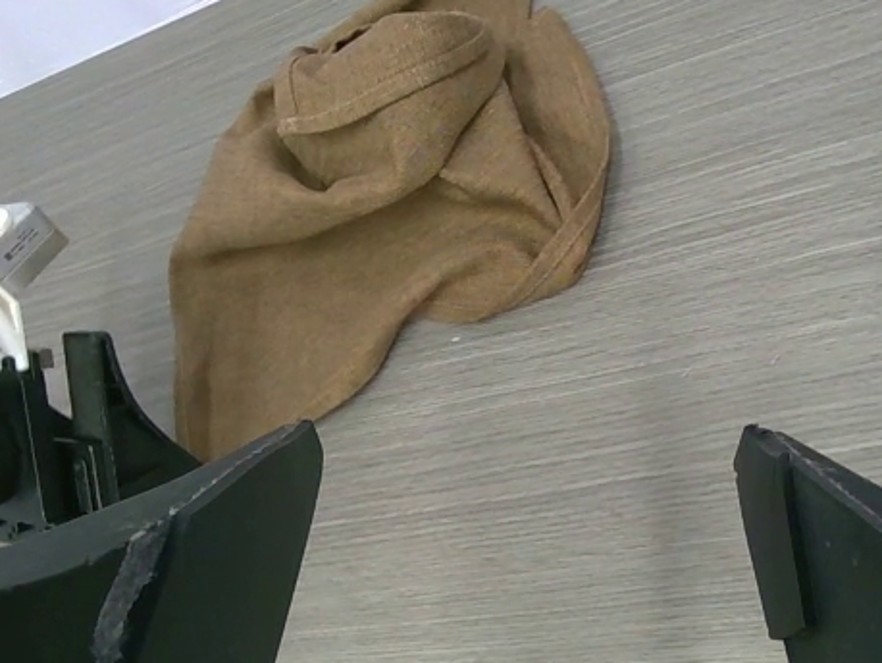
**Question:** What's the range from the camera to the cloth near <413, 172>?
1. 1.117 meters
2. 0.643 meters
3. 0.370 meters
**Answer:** 3

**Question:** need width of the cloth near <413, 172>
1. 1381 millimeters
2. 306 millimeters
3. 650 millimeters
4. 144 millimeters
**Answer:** 4

